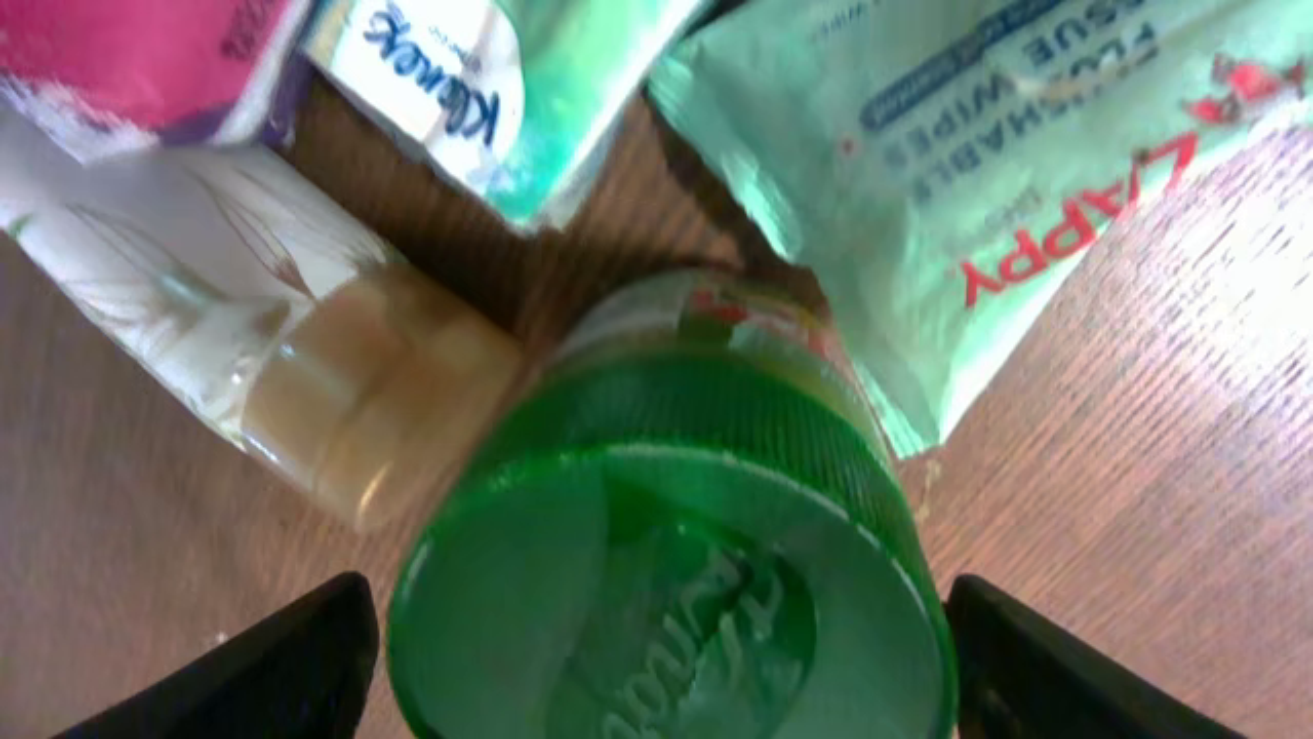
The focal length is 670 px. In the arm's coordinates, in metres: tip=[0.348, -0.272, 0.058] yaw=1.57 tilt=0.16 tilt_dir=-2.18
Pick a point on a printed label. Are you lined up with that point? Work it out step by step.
Printed label: pixel (425, 54)
Going straight down, the gripper lands at: (688, 428)
Error right in the image ~ -0.042 m
Error up in the image ~ 0.077 m
Image right, in the arm's axes = (cos(yaw), sin(yaw)) = (cos(1.57), sin(1.57)) = (0.001, 1.000)
Image up, in the arm's axes = (-sin(yaw), cos(yaw)) = (-1.000, 0.001)
Move = error right * image right + error up * image up = -0.042 * (0.001, 1.000) + 0.077 * (-1.000, 0.001) = (-0.077, -0.042) m
Target = tip + move = (0.348, -0.272) + (-0.077, -0.042) = (0.271, -0.314) m
Distance to move = sqrt((-0.077)**2 + (-0.042)**2) = 0.088 m
Lined up (within 0.02 m)? 0.088 >= 0.02, so no
